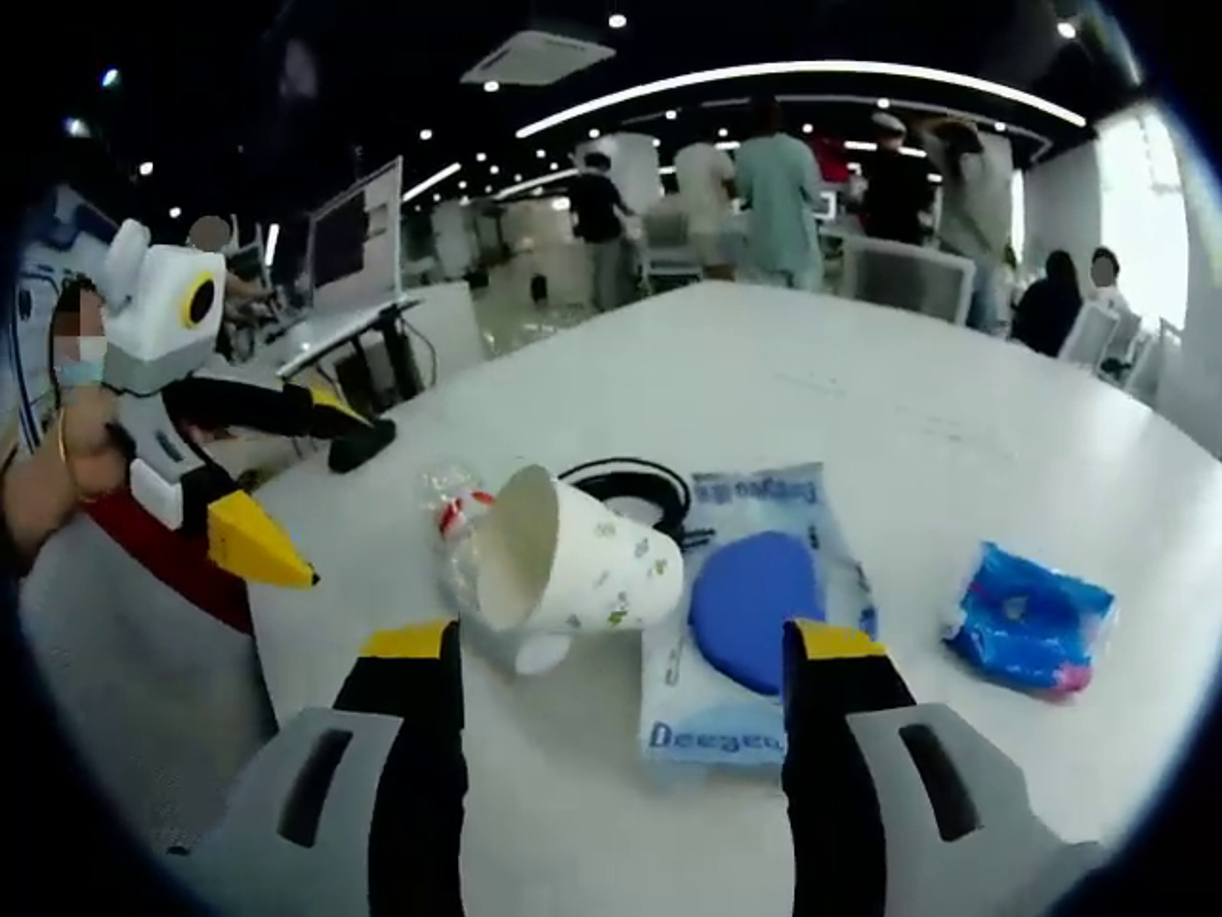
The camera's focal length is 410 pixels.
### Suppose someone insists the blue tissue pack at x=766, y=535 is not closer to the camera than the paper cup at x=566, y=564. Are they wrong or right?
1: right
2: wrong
1

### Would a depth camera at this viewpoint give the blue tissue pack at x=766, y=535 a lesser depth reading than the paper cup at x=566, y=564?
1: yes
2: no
2

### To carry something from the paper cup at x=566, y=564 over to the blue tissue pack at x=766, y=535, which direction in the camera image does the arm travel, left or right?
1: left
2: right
2

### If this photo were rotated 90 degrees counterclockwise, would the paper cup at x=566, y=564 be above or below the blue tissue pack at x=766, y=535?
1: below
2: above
1

